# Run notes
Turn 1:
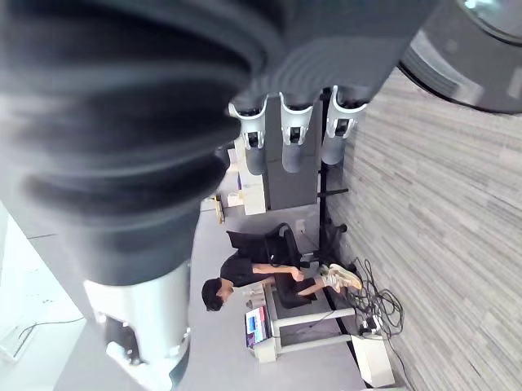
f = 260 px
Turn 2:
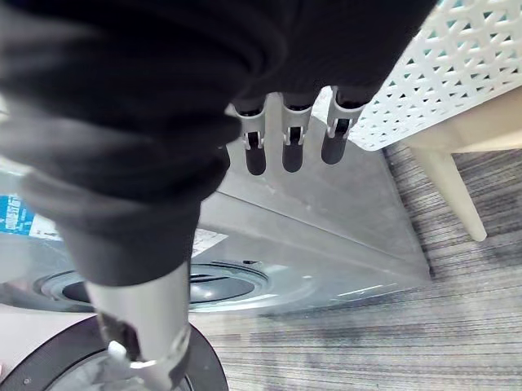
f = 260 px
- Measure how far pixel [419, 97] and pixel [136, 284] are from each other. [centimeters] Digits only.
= 22.8
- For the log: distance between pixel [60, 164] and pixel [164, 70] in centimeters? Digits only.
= 2.6
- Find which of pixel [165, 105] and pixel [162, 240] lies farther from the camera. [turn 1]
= pixel [162, 240]
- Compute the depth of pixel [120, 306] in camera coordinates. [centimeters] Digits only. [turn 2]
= 6.9
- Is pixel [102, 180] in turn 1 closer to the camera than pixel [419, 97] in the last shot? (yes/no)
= yes
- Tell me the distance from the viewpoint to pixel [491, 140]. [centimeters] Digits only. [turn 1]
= 82.2
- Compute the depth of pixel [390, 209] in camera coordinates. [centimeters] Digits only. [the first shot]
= 145.3
